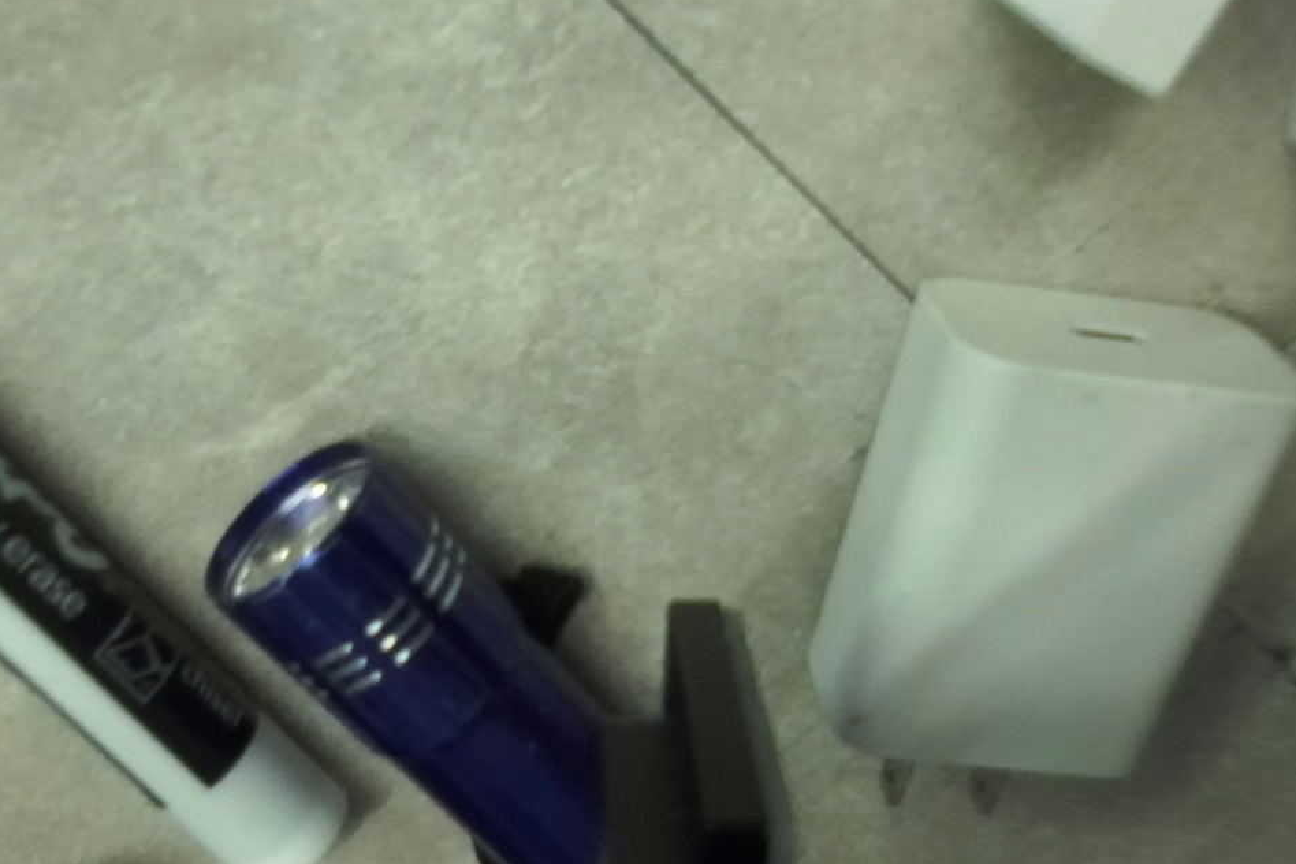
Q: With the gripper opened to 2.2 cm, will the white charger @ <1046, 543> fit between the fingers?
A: No.
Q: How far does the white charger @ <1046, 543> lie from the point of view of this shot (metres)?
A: Around 0.158 m.
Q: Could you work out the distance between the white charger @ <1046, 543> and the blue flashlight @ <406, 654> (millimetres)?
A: Around 71 mm.
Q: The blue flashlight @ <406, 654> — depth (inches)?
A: Around 6.5 in.
